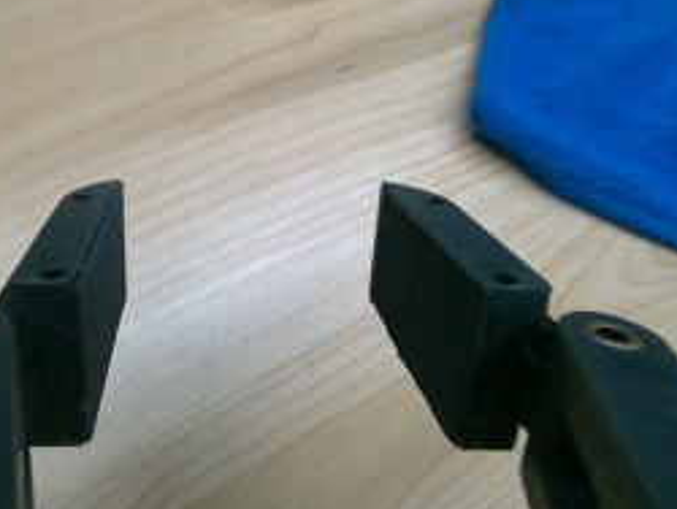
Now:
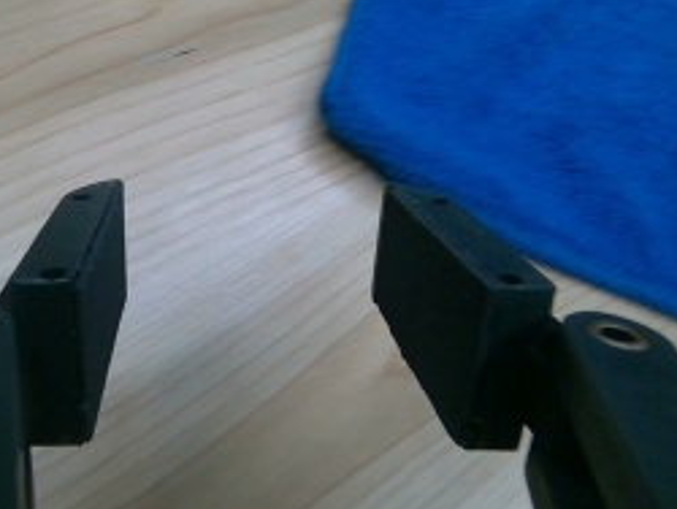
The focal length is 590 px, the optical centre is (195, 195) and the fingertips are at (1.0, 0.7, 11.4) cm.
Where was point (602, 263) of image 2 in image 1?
out of view
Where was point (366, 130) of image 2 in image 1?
[516, 131]
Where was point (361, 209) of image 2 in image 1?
[511, 197]
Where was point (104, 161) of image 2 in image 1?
[291, 152]
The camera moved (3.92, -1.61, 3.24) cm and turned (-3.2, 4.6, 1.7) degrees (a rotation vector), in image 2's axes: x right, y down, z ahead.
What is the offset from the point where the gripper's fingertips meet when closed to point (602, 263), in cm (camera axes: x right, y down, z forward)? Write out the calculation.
In image 1: out of view, so can't triangulate
Depth by eye ≈ 15.5 cm
Right of the camera = (x - centre x) · depth / focal length = (602 - 195) · 15.5 / 590 = 10.7 cm
Down from the camera = (y - centre y) · depth / focal length = (263 - 195) · 15.5 / 590 = 1.8 cm
From the fingertips = (right, down, depth) - fingertips = (10.7, 1.8, 15.5) - (1.0, 0.7, 11.4) = (9.7, 1.1, 4.1) cm
Between the fingers? no
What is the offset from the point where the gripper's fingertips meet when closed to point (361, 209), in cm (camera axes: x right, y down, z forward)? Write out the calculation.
In image 1: (511, 197)
Lens distortion: small
Without the rotation = (511, 197) rotated by (3.2, -4.6, -1.7) degrees = (452, 156)
Shift in x = 452 - 361 = 91 px
Pixels from centre = 452 - 195 = 257 px
Depth = (focal length · move right - pixels from centre · move ahead) / shift = (590 · 3.92 - 257 · 3.24) / 91 = (2312.8 - 832.68) / 91 = 1480.12 / 91 = 16.3 cm
Right of the camera = (x - centre x) · depth / focal length = (361 - 195) · 16.3 / 590 = 4.6 cm
Down from the camera = (y - centre y) · depth / focal length = (209 - 195) · 16.3 / 590 = 0.4 cm
From the fingertips = (right, down, depth) - fingertips = (4.6, 0.4, 16.3) - (1.0, 0.7, 11.4) = (3.6, -0.3, 4.9) cm
Between the fingers? no
